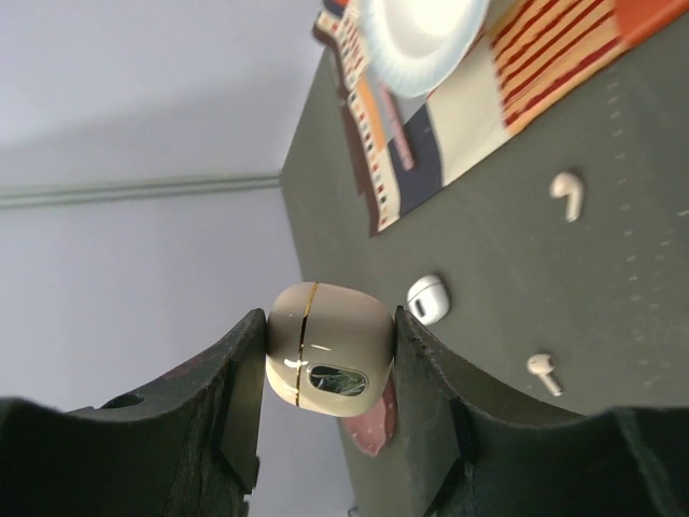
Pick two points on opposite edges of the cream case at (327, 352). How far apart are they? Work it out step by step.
Physical span ≈ 4.4 cm
Endpoints: (316, 411), (340, 288)
Span in the image = √((340 − 316)² + (411 − 288)²) = 125 px
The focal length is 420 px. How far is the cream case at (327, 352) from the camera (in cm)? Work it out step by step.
Depth = focal length × physical span / span in the image = 420 × 4.4 / 125 = 14.8 cm
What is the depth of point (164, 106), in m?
0.701
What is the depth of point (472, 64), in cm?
34.1
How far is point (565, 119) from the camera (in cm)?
27.4
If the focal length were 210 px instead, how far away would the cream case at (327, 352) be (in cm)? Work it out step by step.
Depth = focal length × physical span / span in the image = 210 × 4.4 / 125 = 7.4 cm
